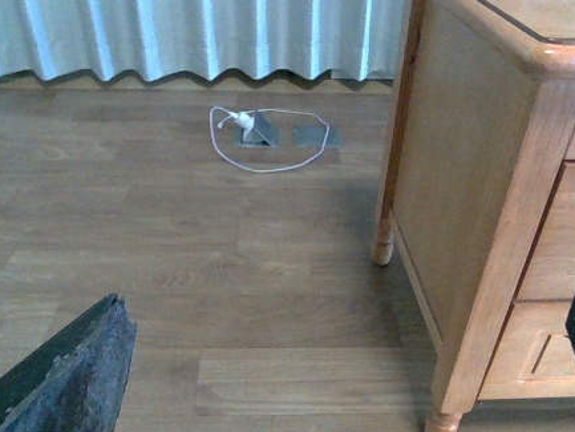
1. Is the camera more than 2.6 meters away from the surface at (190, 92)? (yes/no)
no
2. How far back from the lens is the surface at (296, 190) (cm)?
around 114.6 centimeters
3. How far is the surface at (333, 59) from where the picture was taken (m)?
around 1.599 meters
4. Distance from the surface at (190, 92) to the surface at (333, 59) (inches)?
around 17.4 inches
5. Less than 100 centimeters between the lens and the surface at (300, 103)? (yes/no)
no
